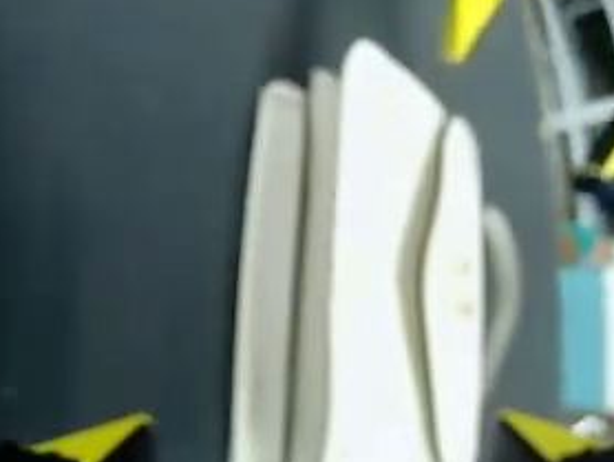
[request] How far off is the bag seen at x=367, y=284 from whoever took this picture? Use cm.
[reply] About 17.8cm from the camera.
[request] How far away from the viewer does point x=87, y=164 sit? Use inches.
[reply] About 6.7in.
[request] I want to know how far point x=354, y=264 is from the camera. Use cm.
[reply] Point x=354, y=264 sits about 17.4cm away.
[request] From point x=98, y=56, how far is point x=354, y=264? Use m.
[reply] My estimate is 0.138m.
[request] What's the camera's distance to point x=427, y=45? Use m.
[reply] 0.352m or so.
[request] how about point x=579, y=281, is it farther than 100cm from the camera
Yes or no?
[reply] yes
